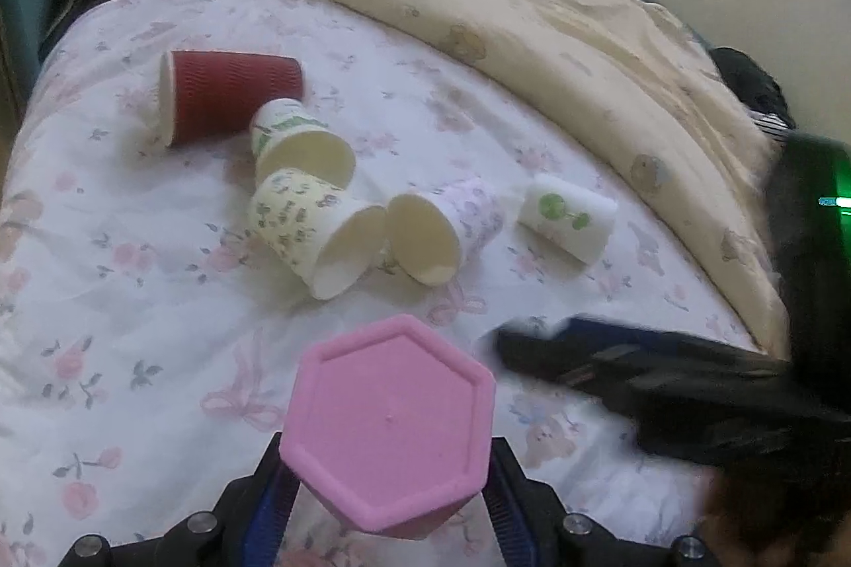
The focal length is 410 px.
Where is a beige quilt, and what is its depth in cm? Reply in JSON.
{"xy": [608, 65], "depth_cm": 48.7}
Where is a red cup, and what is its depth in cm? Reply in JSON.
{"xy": [207, 92], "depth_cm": 24.7}
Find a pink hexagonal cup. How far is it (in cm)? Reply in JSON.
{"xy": [387, 425], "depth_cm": 8.8}
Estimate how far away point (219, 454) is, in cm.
20.6
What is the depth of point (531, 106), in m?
0.444
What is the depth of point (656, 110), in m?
0.454
